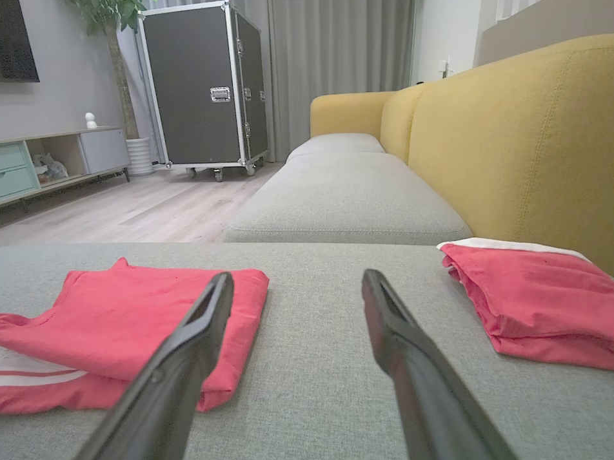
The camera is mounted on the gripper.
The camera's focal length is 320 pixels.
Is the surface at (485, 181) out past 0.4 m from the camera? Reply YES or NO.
YES
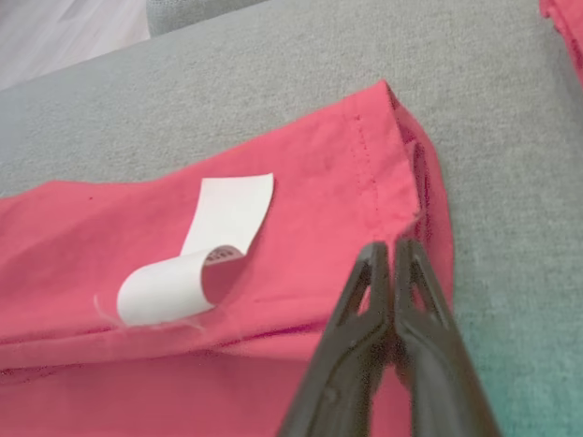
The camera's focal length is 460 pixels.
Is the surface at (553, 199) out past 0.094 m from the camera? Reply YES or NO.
YES
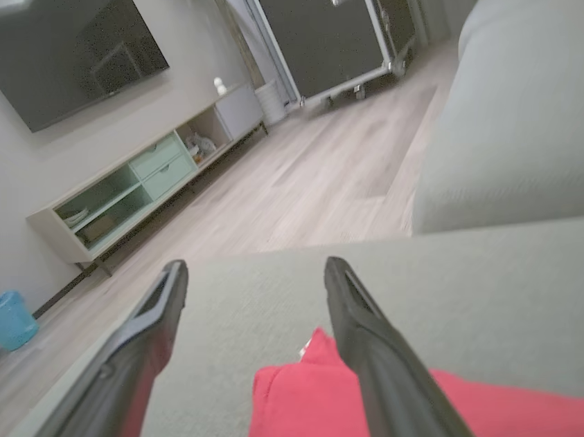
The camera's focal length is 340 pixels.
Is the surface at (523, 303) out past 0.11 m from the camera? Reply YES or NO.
YES
